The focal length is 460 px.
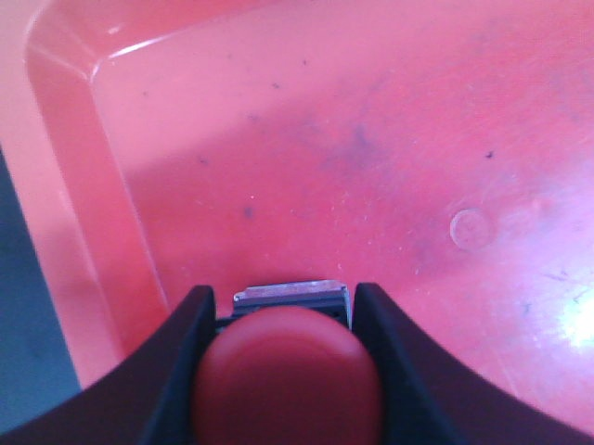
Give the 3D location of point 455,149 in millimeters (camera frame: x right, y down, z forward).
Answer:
(67, -21, 185)

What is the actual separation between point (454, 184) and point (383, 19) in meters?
0.07

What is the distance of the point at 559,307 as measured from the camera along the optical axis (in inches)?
7.10

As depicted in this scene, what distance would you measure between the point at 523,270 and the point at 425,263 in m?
0.04

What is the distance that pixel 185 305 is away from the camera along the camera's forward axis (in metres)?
0.10

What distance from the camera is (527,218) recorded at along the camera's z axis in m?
0.18

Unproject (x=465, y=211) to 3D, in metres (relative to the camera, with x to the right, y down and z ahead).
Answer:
(0.070, 0.004, 0.183)

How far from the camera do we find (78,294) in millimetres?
146

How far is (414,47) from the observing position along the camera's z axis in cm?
19.0

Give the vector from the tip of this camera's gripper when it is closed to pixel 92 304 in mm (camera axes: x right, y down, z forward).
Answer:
(-62, 2, 25)

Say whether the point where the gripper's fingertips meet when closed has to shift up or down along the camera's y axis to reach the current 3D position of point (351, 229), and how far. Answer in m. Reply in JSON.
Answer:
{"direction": "up", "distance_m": 0.019}

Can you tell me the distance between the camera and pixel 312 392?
0.09 m

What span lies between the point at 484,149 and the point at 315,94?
72mm

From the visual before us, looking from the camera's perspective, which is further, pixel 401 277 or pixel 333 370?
pixel 401 277

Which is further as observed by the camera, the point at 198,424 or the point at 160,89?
the point at 160,89

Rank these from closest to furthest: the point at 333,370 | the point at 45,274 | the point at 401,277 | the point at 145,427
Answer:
the point at 145,427
the point at 333,370
the point at 45,274
the point at 401,277

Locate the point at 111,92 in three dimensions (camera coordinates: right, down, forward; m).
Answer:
(-0.070, -0.044, 0.182)

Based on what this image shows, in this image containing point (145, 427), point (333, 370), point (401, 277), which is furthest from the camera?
point (401, 277)

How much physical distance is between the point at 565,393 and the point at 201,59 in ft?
0.63

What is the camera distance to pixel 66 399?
173 millimetres

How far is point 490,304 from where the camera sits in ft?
0.59

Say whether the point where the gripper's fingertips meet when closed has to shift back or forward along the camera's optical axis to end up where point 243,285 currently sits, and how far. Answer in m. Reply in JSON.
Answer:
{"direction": "forward", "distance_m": 0.057}

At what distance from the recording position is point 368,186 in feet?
0.60

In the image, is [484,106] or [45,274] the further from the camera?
[484,106]

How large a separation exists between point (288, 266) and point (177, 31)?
0.10 m

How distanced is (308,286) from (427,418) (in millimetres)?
107

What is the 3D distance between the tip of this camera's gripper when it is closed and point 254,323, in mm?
26
